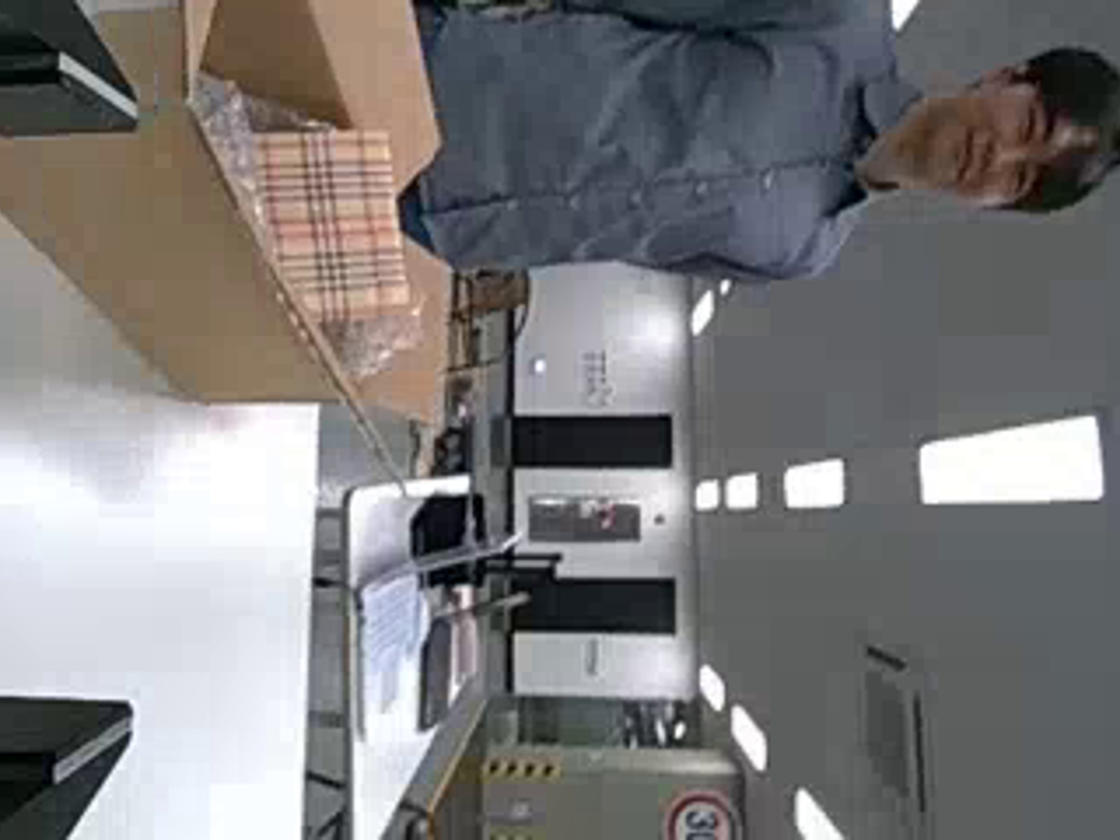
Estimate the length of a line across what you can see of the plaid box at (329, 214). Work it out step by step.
Physical span ≈ 10.3 cm
Endpoints: (318, 133), (345, 320)
Span in pixels = √((345 - 318)² + (320 - 133)²) = 189 px
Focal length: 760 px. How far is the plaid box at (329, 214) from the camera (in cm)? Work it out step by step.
Distance from the camera = focal length · physical span / span in pixels = 760 · 10.3 / 189 = 41.4 cm
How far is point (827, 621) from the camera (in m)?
4.98
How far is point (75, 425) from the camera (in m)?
0.36
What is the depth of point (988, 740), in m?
3.10
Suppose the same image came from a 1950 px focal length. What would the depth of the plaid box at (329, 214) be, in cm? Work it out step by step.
Distance from the camera = focal length · physical span / span in pixels = 1950 · 10.3 / 189 = 106.3 cm
